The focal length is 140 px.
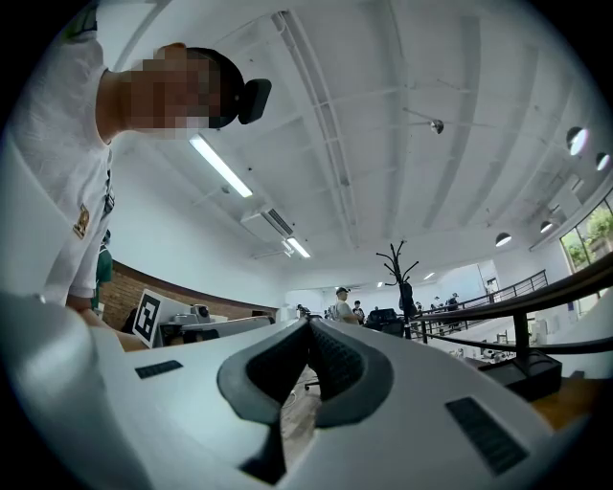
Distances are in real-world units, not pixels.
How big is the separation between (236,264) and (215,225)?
1.250 meters

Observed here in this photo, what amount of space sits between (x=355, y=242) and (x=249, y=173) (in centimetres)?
400.8

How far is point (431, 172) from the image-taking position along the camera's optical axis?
2.640 metres

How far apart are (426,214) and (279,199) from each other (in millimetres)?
4589

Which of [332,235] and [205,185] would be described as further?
[332,235]

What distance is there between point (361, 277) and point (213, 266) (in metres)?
4.750

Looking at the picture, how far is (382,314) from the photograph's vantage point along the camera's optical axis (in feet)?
5.401

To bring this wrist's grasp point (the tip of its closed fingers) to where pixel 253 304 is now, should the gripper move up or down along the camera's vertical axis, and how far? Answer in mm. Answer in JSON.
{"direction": "down", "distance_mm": 1709}

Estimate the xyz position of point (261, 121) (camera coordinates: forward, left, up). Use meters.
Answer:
(1.939, 0.792, 2.169)

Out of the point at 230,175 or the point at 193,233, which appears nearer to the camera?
the point at 230,175

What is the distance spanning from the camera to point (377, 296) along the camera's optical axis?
5.128 meters

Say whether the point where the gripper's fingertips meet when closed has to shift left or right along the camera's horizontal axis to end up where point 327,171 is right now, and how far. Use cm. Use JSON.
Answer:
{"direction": "right", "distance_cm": 39.1}

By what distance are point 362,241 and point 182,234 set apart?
5.490m

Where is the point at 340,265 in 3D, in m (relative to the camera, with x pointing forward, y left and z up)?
(5.455, -1.254, -0.653)

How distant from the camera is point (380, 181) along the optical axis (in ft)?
10.051

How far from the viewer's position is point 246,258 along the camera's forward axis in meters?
4.366

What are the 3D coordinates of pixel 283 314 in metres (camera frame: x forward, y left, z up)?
(5.471, 0.944, -2.630)

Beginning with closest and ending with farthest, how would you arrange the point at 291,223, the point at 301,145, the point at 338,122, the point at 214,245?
the point at 338,122
the point at 301,145
the point at 214,245
the point at 291,223

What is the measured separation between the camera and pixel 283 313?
545.4 cm

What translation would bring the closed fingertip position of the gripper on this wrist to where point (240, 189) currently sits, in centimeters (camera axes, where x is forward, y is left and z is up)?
(220.1, 116.0, 109.6)

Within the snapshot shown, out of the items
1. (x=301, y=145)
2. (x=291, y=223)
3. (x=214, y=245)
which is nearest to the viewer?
(x=301, y=145)

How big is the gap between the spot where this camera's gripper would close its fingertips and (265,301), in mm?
5210

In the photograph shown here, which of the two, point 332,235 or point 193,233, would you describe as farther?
point 332,235

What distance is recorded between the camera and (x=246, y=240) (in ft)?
14.687

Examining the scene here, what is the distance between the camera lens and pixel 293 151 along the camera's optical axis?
2471mm

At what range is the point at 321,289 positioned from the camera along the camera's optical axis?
562.9 centimetres

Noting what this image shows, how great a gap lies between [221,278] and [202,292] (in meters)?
0.648
